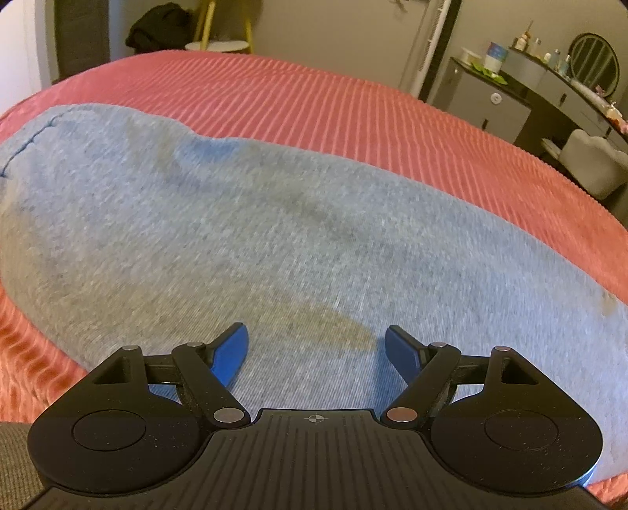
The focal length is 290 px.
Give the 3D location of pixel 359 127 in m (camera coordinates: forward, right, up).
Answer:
(0.347, 0.053, 0.167)

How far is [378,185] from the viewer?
9.16 inches

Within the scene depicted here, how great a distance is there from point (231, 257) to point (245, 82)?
0.34 m

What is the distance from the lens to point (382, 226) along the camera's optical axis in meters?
0.21

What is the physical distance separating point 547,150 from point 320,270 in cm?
163.3

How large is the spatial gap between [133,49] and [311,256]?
2.25 m

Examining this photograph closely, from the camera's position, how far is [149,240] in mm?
173

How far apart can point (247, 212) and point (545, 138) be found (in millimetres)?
1676

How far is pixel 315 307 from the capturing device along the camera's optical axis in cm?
17.0

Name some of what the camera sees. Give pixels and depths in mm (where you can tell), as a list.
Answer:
- red ribbed bedspread [353, 105]: 384 mm
- grey dresser [510, 102]: 1036 mm
- small white round table [218, 45]: 1287 mm
- pale padded stool [589, 165]
- round mirror [594, 63]
- dark bag [161, 23]

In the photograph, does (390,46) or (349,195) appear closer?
(349,195)

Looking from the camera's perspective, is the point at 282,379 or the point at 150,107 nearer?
the point at 282,379

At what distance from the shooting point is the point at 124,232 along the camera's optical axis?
0.17m

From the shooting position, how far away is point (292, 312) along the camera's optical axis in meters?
0.17

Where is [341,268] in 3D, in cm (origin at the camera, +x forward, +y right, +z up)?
(18.7, 1.5, -0.7)

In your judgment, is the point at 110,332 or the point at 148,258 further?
the point at 148,258

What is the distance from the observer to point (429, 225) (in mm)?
223

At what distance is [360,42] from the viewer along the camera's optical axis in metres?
1.39
